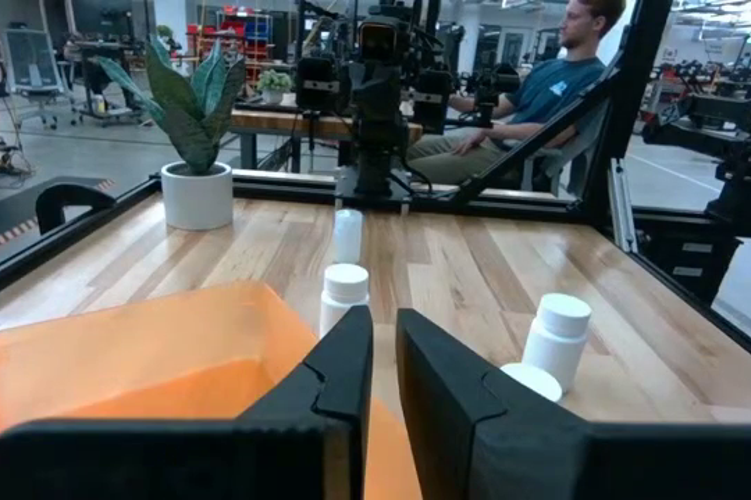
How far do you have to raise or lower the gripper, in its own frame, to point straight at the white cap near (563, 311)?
0.095 metres down
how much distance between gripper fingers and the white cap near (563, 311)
0.263 metres
